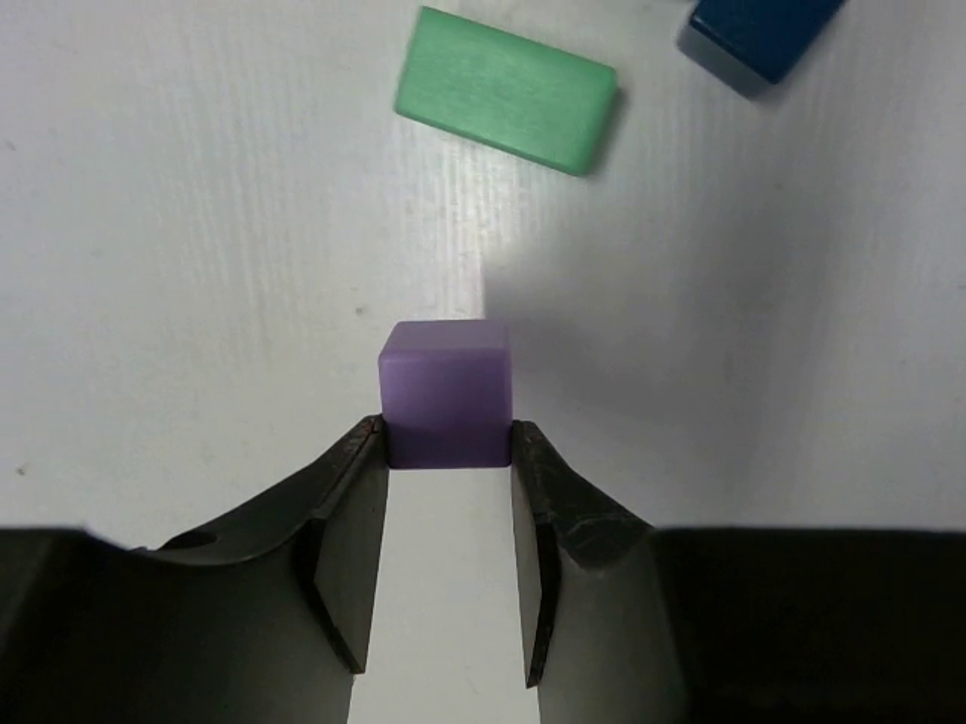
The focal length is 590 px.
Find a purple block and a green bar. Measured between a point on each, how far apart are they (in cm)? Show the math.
Purple block: pixel (444, 370), depth ~ 13.3 cm
Green bar: pixel (485, 83), depth ~ 16.7 cm
Gap in the image plane ~ 8.1 cm
Depth gap = 16.7 - 13.3 = 3.4 cm
Distance = sqrt(gap in the image plane**2 + depth gap**2) = sqrt(8.1**2 + 3.4**2) = 8.8 cm
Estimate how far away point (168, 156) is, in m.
0.224
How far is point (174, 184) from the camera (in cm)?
22.7
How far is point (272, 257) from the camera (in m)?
0.227
